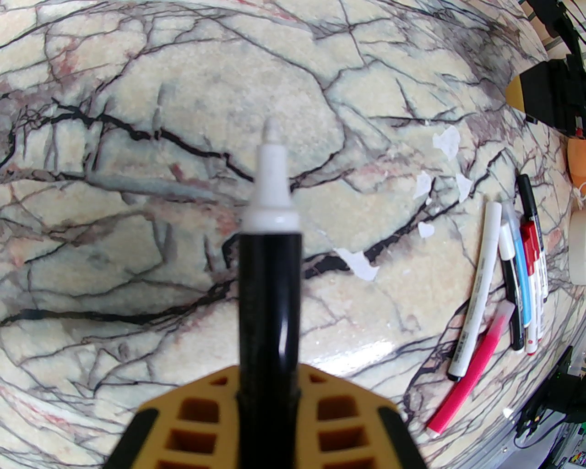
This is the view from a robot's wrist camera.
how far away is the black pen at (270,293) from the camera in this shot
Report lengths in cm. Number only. 5.8
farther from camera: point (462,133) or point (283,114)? point (462,133)
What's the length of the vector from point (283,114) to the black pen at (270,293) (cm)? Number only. 13.0
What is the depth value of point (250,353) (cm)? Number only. 5.8
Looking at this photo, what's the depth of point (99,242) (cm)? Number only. 13.9
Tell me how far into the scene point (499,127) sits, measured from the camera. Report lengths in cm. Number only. 21.4
